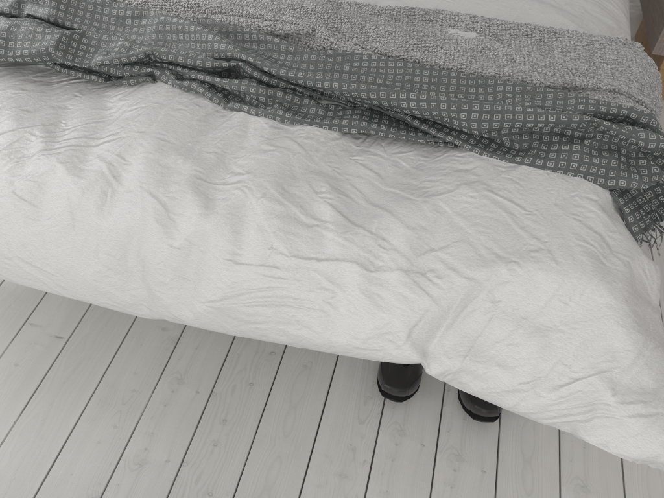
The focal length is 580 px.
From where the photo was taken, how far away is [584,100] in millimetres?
1258

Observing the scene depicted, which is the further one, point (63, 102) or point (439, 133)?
point (63, 102)

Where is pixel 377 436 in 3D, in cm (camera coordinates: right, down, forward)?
(12, 48, 146)

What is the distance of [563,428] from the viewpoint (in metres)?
1.09

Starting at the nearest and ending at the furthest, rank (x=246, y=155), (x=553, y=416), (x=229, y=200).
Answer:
1. (x=553, y=416)
2. (x=229, y=200)
3. (x=246, y=155)

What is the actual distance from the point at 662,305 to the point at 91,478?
5.22 feet

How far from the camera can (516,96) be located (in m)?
1.33

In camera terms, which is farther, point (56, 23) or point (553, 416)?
point (56, 23)

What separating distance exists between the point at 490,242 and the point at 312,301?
0.37 metres

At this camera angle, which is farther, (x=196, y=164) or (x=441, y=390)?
(x=441, y=390)

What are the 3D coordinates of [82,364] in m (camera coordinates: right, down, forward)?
(-0.65, 0.30, 1.51)

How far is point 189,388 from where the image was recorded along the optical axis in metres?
1.47

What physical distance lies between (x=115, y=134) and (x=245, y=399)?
28.0 inches

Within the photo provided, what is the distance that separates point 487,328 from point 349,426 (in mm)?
489

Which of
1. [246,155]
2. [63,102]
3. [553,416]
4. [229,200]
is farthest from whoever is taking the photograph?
[63,102]

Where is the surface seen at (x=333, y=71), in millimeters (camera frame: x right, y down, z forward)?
(4, -436, 1413)

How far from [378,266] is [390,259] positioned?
0.09ft

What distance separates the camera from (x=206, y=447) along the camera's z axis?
1.37 m

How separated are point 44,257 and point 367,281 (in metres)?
0.70

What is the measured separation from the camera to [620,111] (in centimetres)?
122

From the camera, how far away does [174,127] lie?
1312 mm

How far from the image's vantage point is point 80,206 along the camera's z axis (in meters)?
1.21

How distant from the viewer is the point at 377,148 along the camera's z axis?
4.33ft
